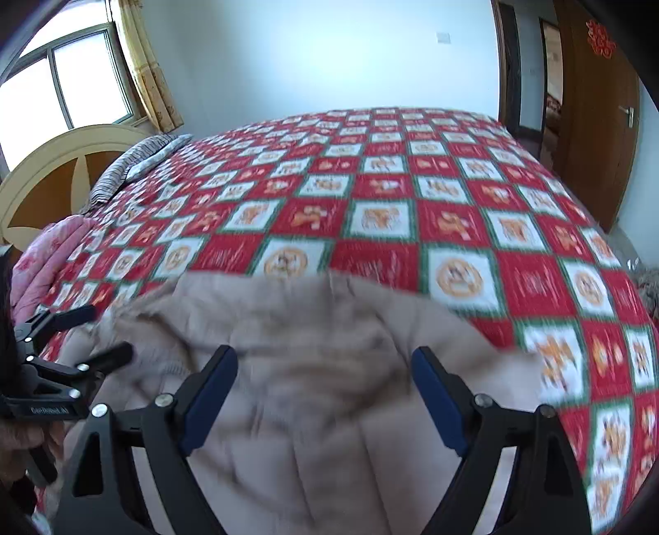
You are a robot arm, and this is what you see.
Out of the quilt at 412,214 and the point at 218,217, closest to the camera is the quilt at 412,214.
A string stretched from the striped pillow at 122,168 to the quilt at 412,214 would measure 1358 mm.
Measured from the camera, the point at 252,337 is 193 mm away.
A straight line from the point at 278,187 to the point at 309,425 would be 397 mm long.
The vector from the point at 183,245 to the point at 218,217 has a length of 79 mm.
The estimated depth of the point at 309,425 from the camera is 141 mm.
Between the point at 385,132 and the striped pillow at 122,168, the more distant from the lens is the striped pillow at 122,168.
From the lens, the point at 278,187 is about 431 mm away.
